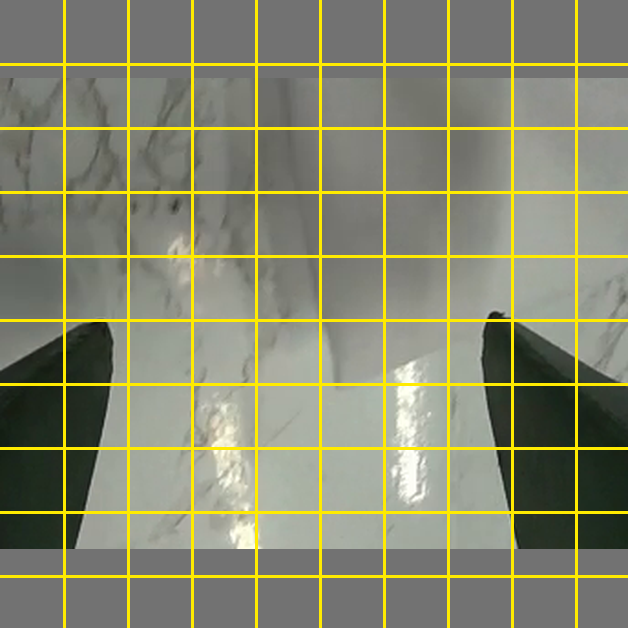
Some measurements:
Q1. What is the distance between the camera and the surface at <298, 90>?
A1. 15.5 cm

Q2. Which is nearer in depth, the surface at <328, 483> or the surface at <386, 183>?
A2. The surface at <386, 183>

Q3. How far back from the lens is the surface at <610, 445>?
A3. 9.0 cm

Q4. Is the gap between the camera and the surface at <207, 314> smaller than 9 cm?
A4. No

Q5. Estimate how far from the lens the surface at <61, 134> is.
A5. 13.6 cm

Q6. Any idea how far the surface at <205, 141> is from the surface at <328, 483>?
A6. 11.8 cm

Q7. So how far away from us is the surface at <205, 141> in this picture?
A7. 15.1 cm

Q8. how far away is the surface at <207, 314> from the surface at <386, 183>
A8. 5.5 cm

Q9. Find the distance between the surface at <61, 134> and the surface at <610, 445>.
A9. 11.0 cm

